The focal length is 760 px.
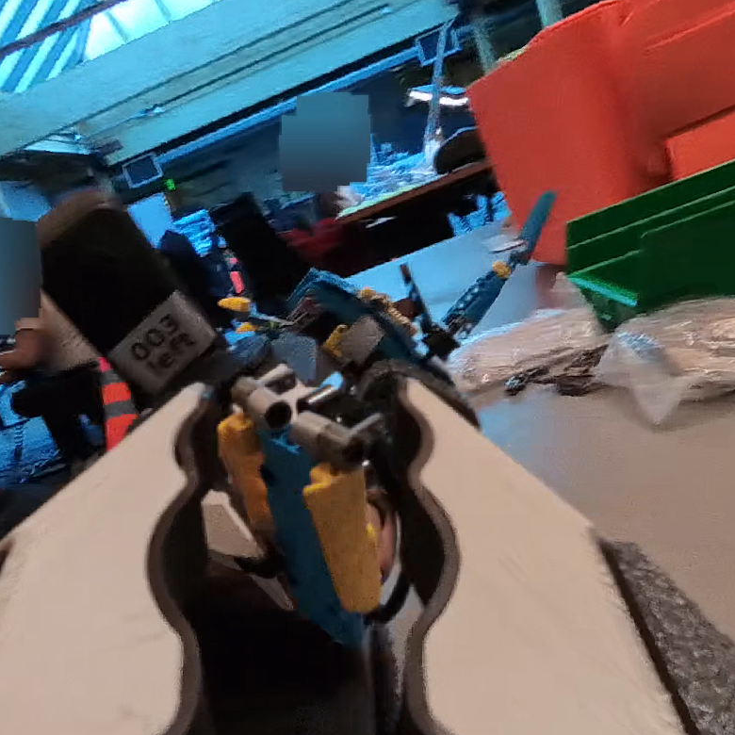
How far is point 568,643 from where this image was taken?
78 mm

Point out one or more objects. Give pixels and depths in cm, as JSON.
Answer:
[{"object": "orange case", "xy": [704, 50], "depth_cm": 77.9}, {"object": "model", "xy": [307, 501], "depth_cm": 15.1}]

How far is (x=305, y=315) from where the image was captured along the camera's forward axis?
0.579 metres

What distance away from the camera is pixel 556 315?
0.755 meters

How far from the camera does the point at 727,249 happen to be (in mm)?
601

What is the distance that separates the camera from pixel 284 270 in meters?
3.420

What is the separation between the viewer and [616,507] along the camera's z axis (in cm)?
42.7
